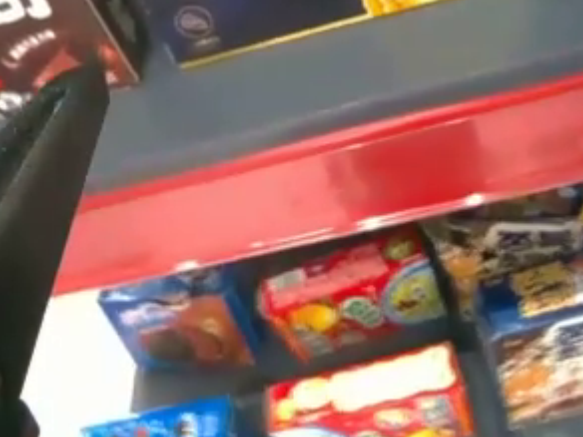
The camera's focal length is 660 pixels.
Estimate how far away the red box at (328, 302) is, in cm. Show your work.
Real span ≈ 15.9 cm
Endpoints: (270, 322), (431, 268)
Span in the image = √((431 − 270)² + (322 − 268)²) = 170 px
Distance from the camera = focal length × real span / span in the image = 660 × 15.9 / 170 = 61.7 cm
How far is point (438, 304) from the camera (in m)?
0.632
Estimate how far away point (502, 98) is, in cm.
25.3
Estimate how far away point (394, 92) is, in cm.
26.3
